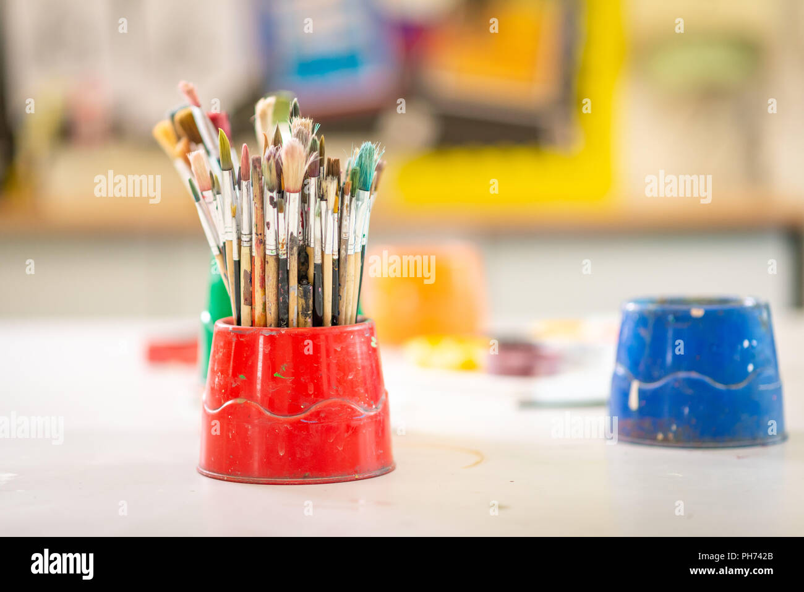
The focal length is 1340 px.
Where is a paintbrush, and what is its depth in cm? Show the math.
Pixel: (229, 221)
Endpoints: (221, 129), (237, 323)
Size in the image = √((237 − 221)² + (323 − 129)²) = 195 px
Actual size ≈ 9.6 cm
Depth = focal length × actual size / size in the image = 1340 × 9.6 / 195 = 66.0 cm
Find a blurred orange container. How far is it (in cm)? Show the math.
Pixel: (423, 289)
Endpoints: (362, 289), (485, 291)
Size in the image = √((485 − 362)² + (291 − 289)²) = 123 px
Actual size ≈ 11.2 cm
Depth = focal length × actual size / size in the image = 1340 × 11.2 / 123 = 122.0 cm
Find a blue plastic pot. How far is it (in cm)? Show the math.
Pixel: (697, 373)
Endpoints: (616, 360), (780, 386)
Size in the image = √((780 − 616)² + (386 − 360)²) = 166 px
Actual size ≈ 9.1 cm
Depth = focal length × actual size / size in the image = 1340 × 9.1 / 166 = 73.5 cm
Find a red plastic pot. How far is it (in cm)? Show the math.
Pixel: (294, 406)
Endpoints: (203, 404), (388, 406)
Size in the image = √((388 − 203)² + (406 − 404)²) = 185 px
Actual size ≈ 9.2 cm
Depth = focal length × actual size / size in the image = 1340 × 9.2 / 185 = 66.6 cm
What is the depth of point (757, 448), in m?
0.733
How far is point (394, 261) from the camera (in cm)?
125.1
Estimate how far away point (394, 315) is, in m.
1.227
